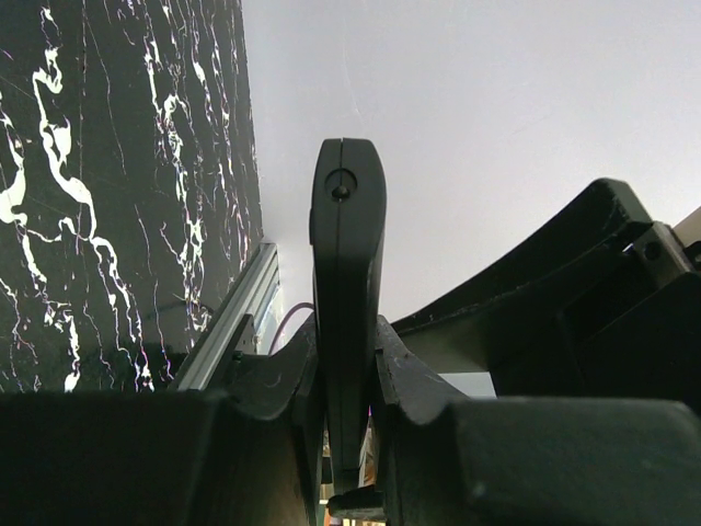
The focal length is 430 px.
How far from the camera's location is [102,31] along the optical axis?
10.02 inches

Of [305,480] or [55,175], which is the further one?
[55,175]

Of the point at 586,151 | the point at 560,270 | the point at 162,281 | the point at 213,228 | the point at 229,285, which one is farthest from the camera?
the point at 586,151

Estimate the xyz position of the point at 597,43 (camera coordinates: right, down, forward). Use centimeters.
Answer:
(34.6, -31.5, 59.5)

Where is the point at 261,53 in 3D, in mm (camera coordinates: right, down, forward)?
(-126, -297, 588)

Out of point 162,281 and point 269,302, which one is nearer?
point 162,281

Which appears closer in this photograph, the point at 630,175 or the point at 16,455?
the point at 16,455

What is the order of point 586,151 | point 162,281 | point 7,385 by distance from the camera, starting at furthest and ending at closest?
point 586,151 > point 162,281 > point 7,385

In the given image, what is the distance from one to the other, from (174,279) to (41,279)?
147 mm

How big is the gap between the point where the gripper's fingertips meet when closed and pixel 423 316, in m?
0.03

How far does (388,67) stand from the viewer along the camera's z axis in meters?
0.62

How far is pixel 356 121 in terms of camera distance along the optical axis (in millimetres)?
652

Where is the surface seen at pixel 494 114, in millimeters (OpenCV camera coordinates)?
(216, -231, 643)

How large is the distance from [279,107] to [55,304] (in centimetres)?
50.1

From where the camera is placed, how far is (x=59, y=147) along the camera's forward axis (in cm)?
22.0

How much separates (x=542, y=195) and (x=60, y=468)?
753mm

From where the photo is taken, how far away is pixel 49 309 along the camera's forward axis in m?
0.21

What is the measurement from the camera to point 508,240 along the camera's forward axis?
2.392 feet

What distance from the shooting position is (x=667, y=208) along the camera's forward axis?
69.4cm

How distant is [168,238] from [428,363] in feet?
0.83

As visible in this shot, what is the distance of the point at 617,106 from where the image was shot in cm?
63.0

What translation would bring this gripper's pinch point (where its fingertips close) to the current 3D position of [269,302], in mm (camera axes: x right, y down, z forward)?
(-133, 39, 551)

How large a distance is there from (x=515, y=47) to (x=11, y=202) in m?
0.63

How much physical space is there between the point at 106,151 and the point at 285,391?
0.25m

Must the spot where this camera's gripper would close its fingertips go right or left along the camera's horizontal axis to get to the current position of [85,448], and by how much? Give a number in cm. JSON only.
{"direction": "left", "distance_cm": 1.8}

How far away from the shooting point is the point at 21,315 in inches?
7.71

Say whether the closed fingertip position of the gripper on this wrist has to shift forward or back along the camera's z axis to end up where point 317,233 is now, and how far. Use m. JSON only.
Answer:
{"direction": "back", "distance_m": 0.074}
